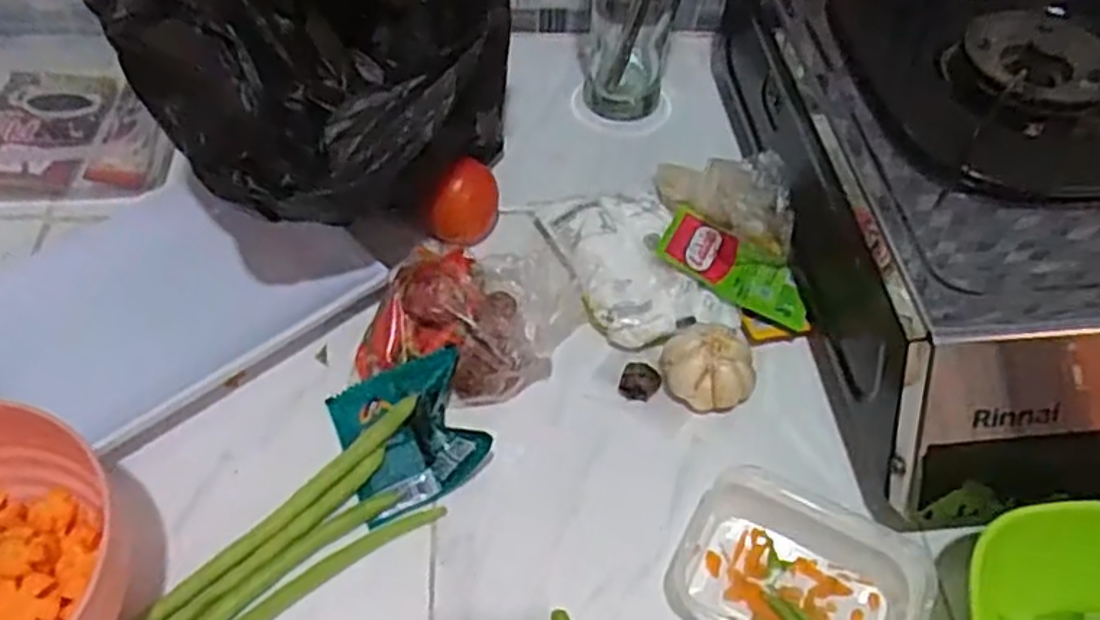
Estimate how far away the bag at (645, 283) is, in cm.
52.5
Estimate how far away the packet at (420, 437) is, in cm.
44.9
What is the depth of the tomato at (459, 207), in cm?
53.6
